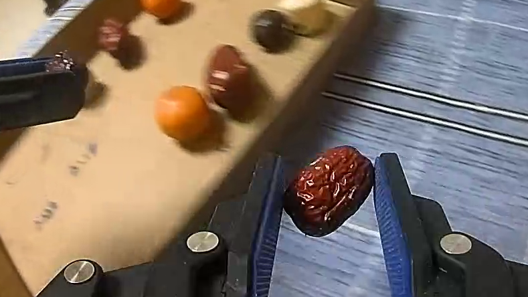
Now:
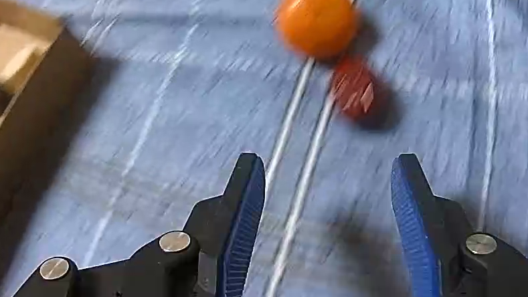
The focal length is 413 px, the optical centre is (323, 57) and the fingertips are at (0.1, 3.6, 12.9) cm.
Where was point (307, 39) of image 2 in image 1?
out of view
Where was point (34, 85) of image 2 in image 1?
[354, 14]
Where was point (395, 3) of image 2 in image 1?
out of view
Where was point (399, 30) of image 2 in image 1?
out of view
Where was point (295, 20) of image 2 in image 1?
out of view
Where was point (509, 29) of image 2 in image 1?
out of view
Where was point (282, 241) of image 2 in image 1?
out of view
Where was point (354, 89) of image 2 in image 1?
out of view
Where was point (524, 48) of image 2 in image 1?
out of view
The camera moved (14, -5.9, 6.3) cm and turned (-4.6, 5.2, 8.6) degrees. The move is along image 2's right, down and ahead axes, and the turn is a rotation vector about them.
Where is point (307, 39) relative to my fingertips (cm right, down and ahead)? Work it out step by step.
In image 1: out of view, so can't triangulate
Depth ≈ 17.3 cm
Right of the camera = (x − centre x) × depth ÷ focal length = (307 − 323) × 17.3 ÷ 413 = -0.7 cm
Down from the camera = (y − centre y) × depth ÷ focal length = (39 − 57) × 17.3 ÷ 413 = -0.8 cm
Offset = (right, down, depth) − fingertips = (-0.7, -0.8, 17.3) − (0.1, 3.6, 12.9) = (-0.8, -4.4, 4.4) cm
Between the fingers? no
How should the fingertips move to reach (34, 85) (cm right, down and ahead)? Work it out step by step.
In image 1: (354, 14)
Lens distortion: too large to triangulate
Depth ≈ 17.5 cm
Right of the camera ≈ -14.9 cm
Down from the camera ≈ 1.4 cm
Offset = (right, down, depth) − fingertips = (-14.9, 1.4, 17.5) − (0.1, 3.6, 12.9) = (-15.0, -2.2, 4.6) cm
Between the fingers? no
